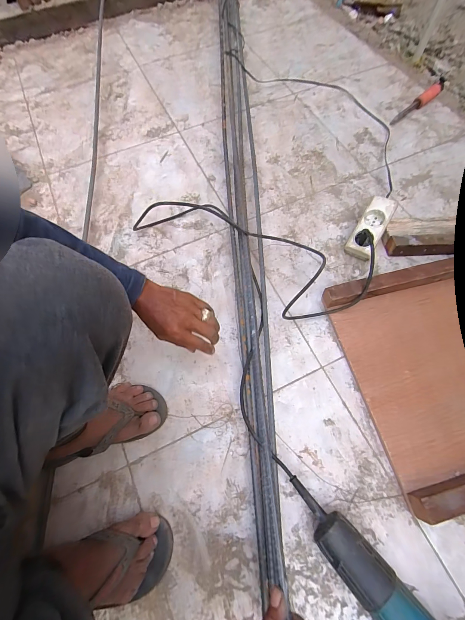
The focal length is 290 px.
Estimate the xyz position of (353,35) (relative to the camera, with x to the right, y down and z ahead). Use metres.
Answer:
(0.460, -1.044, 1.115)

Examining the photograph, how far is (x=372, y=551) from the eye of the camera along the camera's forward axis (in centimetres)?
41.8

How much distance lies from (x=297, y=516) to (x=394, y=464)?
0.184 metres

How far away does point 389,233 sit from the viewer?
664 millimetres

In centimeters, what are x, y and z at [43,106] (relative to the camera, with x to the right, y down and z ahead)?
(-63.6, -68.5, 98.8)

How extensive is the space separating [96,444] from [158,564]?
20.4 cm

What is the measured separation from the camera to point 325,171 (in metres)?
0.799

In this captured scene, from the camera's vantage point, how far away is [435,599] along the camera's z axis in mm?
433

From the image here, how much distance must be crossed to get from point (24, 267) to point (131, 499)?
46.2 centimetres

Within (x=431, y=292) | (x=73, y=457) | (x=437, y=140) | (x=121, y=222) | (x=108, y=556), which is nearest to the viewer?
(x=108, y=556)

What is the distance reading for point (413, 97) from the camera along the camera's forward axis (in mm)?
932

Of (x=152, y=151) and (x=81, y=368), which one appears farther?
(x=152, y=151)

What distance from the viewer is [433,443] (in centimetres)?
50.7

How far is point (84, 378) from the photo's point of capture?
221mm

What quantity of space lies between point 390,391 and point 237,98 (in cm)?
94.5

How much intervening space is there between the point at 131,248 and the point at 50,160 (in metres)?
0.439

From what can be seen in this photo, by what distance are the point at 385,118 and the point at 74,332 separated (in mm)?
1069

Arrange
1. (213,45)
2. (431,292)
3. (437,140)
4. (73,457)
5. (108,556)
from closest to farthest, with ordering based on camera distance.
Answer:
(108,556) < (73,457) < (431,292) < (437,140) < (213,45)

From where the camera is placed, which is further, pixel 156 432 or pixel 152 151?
pixel 152 151

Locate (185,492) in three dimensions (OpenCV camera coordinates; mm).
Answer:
(-80, 310, 498)

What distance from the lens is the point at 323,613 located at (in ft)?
1.411

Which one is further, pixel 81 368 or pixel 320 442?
pixel 320 442

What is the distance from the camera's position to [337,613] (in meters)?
0.430
